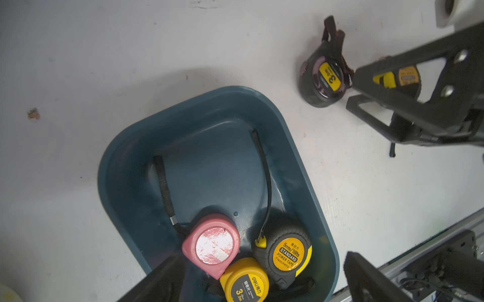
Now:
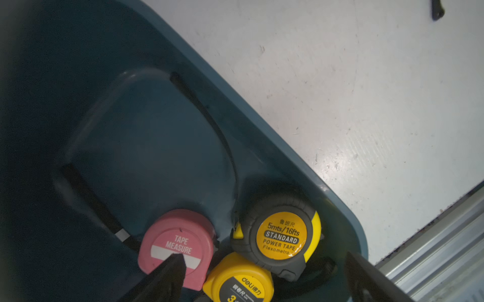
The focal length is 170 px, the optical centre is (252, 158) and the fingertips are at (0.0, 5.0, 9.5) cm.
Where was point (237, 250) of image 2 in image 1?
[257, 255]
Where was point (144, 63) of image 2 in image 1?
[239, 117]
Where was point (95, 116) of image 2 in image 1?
[191, 134]
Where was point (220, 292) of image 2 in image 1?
[233, 284]
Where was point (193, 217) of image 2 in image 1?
[233, 223]
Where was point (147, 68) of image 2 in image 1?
[239, 120]
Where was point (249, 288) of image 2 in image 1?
[254, 286]
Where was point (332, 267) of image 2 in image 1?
[312, 284]
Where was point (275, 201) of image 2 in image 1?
[292, 229]
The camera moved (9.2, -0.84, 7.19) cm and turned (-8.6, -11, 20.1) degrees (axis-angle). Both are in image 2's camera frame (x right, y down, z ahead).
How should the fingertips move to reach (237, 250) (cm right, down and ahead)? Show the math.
In image 1: (257, 255)
Lens distortion: small
Corrected for the turn = (257, 255) rotated by (8.6, 11, -20.1) degrees = (316, 214)
Parallax in x = 316 - 237 = 79 px
Pixels from centre = 316 - 252 = 64 px
Depth = (focal length * move right - pixels from centre * move ahead) / parallax = (170 * 9.2 - 64 * 7.19) / 79 = (1564 - 460.16) / 79 = 1103.84 / 79 = 14.0 cm
Right of the camera: about -1.2 cm
Down from the camera: about 7.1 cm
Offset = (right, down, depth) - fingertips = (-1.2, 7.1, 14.0) - (0.0, 5.0, 9.5) = (-1.2, 2.1, 4.5) cm
If I closed now, would that point be between the fingertips? no
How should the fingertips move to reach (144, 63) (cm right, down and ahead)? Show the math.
In image 1: (239, 117)
Lens distortion: small
Corrected for the turn = (239, 117) rotated by (8.6, 11, -20.1) degrees = (253, 91)
Parallax in x = 253 - 144 = 109 px
Pixels from centre = 253 - 252 = 1 px
Depth = (focal length * move right - pixels from centre * move ahead) / parallax = (170 * 9.2 - 1 * 7.19) / 109 = (1564 - 7.19) / 109 = 1556.81 / 109 = 14.3 cm
Right of the camera: about -9.2 cm
Down from the camera: about -7.6 cm
Offset = (right, down, depth) - fingertips = (-9.2, -7.6, 14.3) - (0.0, 5.0, 9.5) = (-9.2, -12.6, 4.8) cm
If I closed now, would that point be between the fingertips? no
